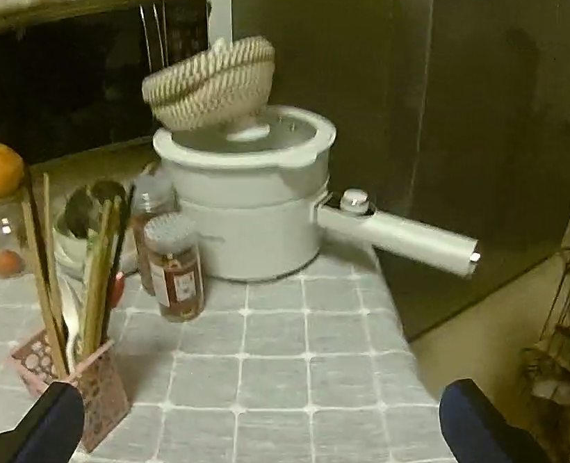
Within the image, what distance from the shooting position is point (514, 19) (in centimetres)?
58.0

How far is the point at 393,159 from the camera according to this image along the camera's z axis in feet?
2.089

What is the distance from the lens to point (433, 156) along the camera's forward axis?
610 mm

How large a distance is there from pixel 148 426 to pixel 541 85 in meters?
0.873

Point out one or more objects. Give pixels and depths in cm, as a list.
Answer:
- holder (107, 397): 34.1 cm
- long handle (398, 240): 48.0 cm
- white pot (247, 206): 48.3 cm
- woven basket (213, 93): 46.7 cm

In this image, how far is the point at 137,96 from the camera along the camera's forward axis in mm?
642

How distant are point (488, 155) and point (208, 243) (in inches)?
20.20

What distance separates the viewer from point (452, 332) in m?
0.911

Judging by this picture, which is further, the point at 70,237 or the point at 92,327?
the point at 70,237

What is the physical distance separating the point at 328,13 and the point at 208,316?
0.531 meters

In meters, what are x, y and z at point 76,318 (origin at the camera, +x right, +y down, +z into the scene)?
(-0.181, 0.074, 0.335)

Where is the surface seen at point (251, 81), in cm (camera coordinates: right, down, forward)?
(-3.8, -17.7, 48.4)

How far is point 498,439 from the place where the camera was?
76 mm

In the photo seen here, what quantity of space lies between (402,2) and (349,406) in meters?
0.515

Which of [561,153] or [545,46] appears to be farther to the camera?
[561,153]

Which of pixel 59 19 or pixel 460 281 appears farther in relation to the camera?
pixel 460 281

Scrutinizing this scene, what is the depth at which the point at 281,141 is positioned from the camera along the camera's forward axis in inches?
20.61

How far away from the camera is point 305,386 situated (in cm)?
41.4
